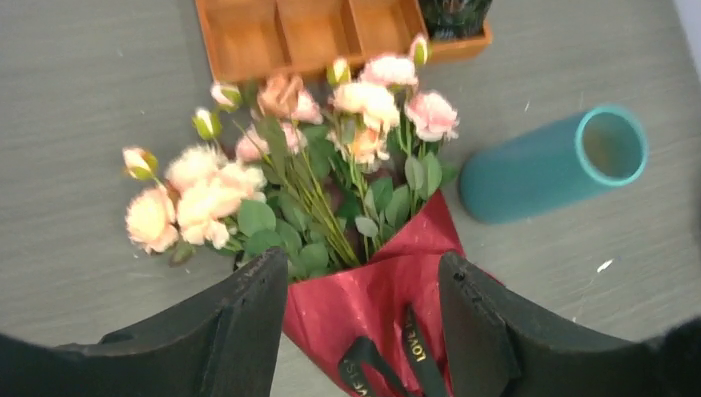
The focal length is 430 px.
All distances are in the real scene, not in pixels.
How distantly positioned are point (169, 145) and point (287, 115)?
0.485 feet

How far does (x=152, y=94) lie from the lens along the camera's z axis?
49.9cm

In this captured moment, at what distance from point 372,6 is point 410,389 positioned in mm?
456

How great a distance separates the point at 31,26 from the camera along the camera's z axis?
48.5cm

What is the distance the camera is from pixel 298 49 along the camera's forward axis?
1.749 ft

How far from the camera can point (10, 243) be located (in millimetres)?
450

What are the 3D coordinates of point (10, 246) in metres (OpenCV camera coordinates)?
(-0.346, 0.049, 0.450)

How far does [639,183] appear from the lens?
615 millimetres

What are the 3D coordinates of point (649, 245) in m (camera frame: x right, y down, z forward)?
(0.433, 0.068, 0.603)

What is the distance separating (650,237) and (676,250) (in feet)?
0.160

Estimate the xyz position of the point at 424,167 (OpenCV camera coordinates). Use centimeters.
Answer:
(8.6, -3.6, 49.9)

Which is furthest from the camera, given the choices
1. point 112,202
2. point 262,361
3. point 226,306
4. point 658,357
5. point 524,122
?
point 524,122

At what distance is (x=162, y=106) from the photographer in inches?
19.65

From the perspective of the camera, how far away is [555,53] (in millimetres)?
617

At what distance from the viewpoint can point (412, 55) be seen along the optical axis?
1.637ft

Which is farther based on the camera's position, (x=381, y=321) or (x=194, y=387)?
(x=381, y=321)

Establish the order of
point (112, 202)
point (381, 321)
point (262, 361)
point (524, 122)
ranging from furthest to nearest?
point (524, 122) → point (112, 202) → point (381, 321) → point (262, 361)

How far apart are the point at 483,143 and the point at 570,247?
18.7cm

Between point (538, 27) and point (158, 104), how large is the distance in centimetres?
52.5

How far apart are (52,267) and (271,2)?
1.216 feet

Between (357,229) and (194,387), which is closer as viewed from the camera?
(194,387)

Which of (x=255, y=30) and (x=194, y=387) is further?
(x=255, y=30)

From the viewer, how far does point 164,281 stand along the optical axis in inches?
18.62
